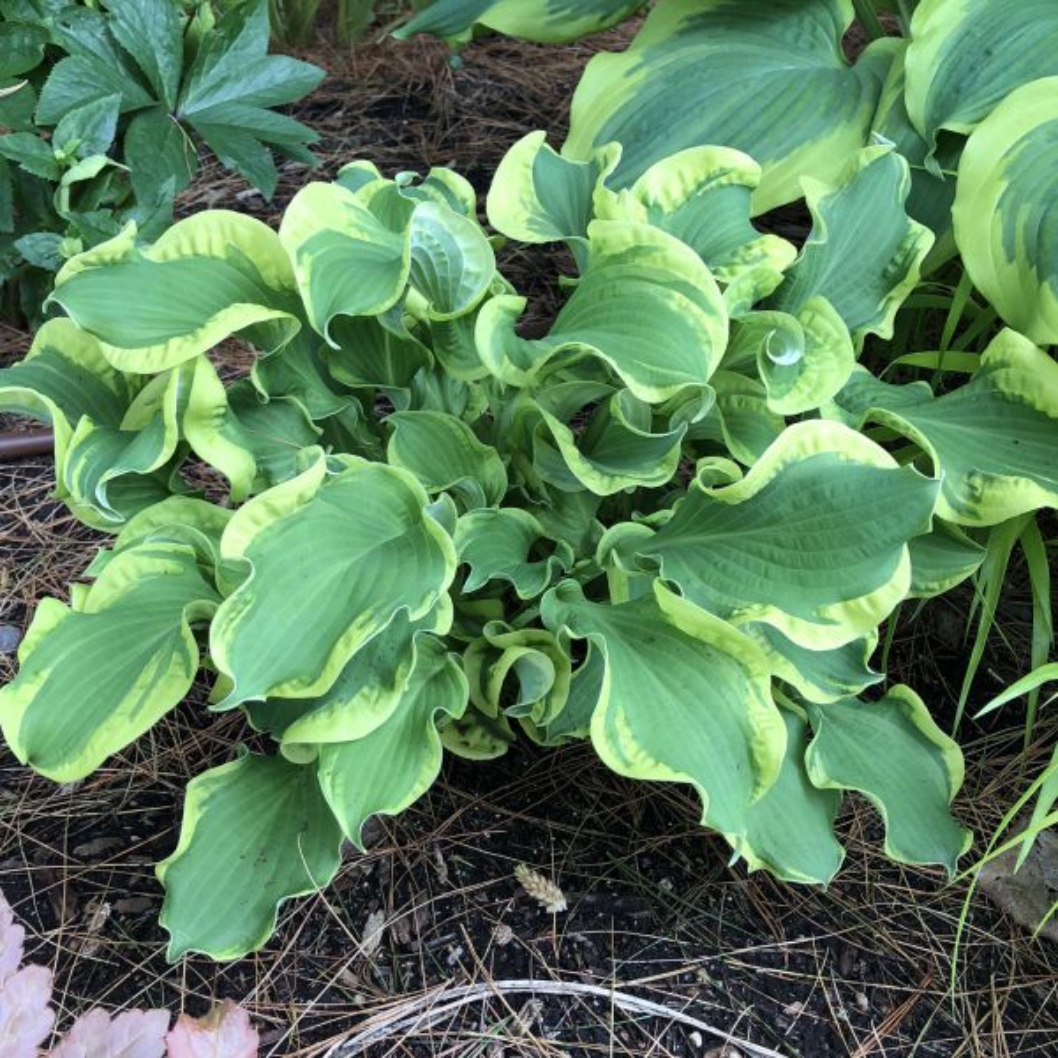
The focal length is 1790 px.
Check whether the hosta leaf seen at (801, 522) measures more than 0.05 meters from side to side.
Yep.
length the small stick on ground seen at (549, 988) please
0.205 meters.
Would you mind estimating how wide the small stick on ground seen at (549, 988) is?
0.005 meters.
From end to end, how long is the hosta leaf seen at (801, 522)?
0.132 meters.
